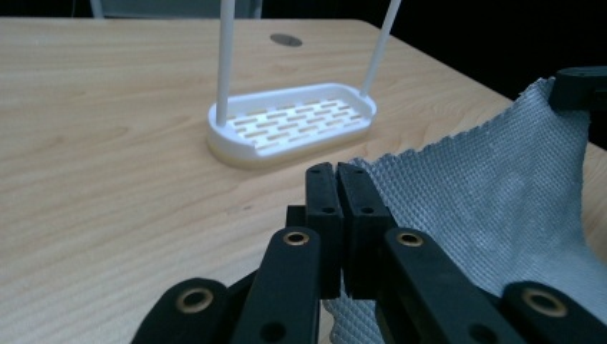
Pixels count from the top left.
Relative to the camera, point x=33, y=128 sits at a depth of 22.4cm.
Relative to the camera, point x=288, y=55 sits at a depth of 42.4cm.
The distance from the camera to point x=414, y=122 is 35.2cm.
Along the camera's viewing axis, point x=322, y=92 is 31.7cm out.
